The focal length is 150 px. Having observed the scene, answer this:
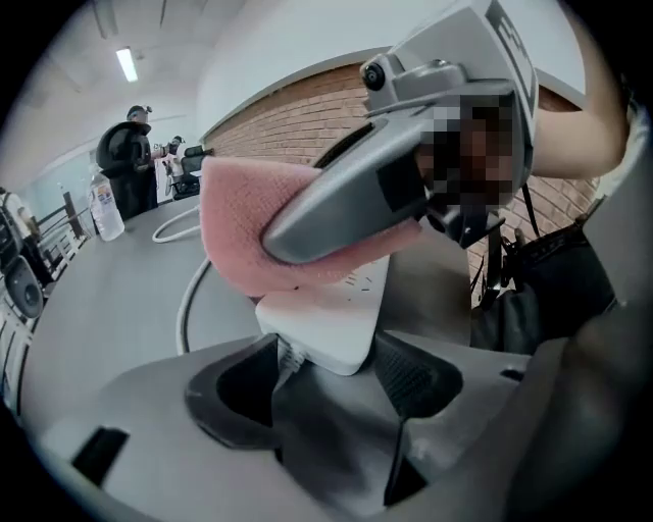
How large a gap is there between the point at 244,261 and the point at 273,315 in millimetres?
42

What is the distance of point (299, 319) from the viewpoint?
0.098m

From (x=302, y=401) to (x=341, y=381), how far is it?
0.029 meters

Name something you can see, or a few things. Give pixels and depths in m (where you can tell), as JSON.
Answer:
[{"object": "black bag", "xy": [556, 285]}, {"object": "cloth", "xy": [240, 230], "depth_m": 0.085}, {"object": "power strip", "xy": [324, 317], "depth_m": 0.101}]

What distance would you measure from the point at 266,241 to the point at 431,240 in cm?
33.3

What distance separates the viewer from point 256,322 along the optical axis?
12.2 centimetres

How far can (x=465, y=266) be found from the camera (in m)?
0.225

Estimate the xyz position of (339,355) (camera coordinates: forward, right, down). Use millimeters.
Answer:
(82, 7, 57)

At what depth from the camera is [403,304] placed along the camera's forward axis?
0.502 ft

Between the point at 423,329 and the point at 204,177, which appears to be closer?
the point at 204,177

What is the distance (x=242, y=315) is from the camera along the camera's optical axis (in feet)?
0.412

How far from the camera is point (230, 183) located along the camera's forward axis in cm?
6.8

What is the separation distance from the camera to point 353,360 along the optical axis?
81 millimetres

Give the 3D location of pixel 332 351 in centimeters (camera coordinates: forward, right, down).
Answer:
(8.4, 0.3, 5.5)

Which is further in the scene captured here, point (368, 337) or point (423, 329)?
point (423, 329)

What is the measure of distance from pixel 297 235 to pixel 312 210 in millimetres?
17

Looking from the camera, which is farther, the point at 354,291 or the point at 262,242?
the point at 354,291

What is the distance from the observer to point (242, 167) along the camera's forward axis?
2.68 inches
